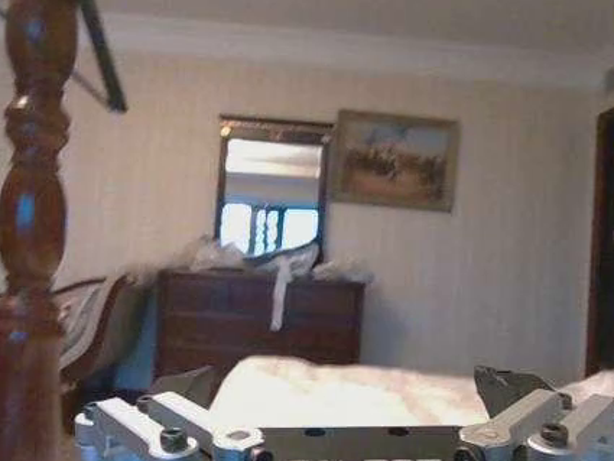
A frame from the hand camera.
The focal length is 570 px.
(1) Distance of the wooden post at pixel x=22, y=269 from the lens?
A. 44 centimetres B. 68 centimetres C. 107 centimetres
Solution: B
(2) Is it the point at x=309, y=142 or the point at x=269, y=325 that's closer to the camera?
A. the point at x=309, y=142 B. the point at x=269, y=325
Solution: B
(3) Please report the distance between the lens and the point at x=214, y=113.
A. 84 centimetres B. 380 centimetres C. 40 centimetres D. 179 centimetres
Solution: B
(4) Checking: how far is the point at x=162, y=301 from my camera right now?
A. 574 centimetres B. 1825 centimetres C. 322 centimetres D. 1024 centimetres
Solution: C
(5) What is the depth value of the point at x=353, y=200?
A. 378 centimetres B. 201 centimetres
Solution: A
(6) Can you tell how far the point at x=321, y=207 is from the camera?
A. 172 centimetres B. 79 centimetres C. 815 centimetres D. 374 centimetres
Solution: D
(7) In this picture, how far from the camera is the point at x=85, y=143?
A. 574 centimetres B. 377 centimetres
Solution: B
